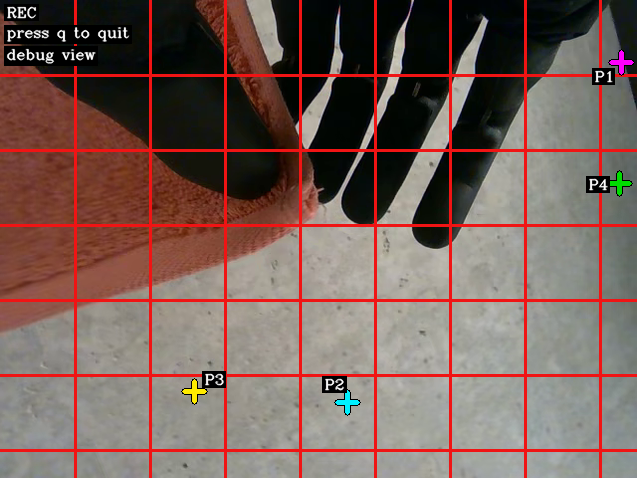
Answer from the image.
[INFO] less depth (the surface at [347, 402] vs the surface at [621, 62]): the surface at [347, 402]
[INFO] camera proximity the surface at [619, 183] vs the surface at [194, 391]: the surface at [194, 391]
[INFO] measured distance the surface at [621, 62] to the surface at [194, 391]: 1.341 metres
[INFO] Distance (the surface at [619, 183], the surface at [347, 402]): 0.950 metres
